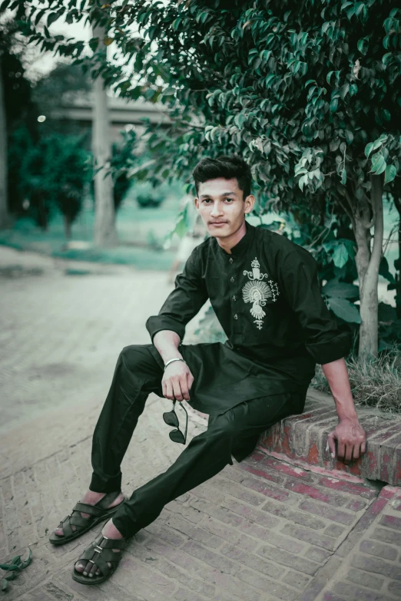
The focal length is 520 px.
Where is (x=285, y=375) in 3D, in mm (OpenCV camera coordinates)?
(437, 387, 2666)

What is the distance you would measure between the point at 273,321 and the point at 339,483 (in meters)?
0.87

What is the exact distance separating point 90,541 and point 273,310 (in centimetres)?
145

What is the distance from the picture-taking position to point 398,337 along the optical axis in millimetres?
3402

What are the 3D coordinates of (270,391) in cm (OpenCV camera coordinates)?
(35, 45, 257)

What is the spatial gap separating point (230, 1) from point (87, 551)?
3027 mm

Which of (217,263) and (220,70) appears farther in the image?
(220,70)

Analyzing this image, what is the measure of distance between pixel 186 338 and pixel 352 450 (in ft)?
8.37

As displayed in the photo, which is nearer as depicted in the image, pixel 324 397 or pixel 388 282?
pixel 324 397

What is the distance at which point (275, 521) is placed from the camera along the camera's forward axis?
2.46 meters

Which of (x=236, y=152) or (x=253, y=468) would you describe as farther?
(x=236, y=152)

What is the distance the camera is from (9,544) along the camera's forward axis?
2.61 meters

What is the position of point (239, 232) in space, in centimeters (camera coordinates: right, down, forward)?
(20, -35, 267)

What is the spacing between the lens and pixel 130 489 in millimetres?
2879

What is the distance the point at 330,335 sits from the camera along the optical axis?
2.39 m

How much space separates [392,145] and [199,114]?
1756 mm

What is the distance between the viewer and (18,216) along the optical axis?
1952cm

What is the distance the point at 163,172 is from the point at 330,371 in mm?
2359

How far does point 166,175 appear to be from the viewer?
4070 millimetres

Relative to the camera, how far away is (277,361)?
8.86 feet

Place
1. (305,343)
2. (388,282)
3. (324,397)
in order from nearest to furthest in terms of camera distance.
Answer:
(305,343) < (324,397) < (388,282)

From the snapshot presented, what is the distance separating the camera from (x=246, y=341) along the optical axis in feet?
8.89

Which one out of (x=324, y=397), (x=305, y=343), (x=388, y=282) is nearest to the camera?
(x=305, y=343)
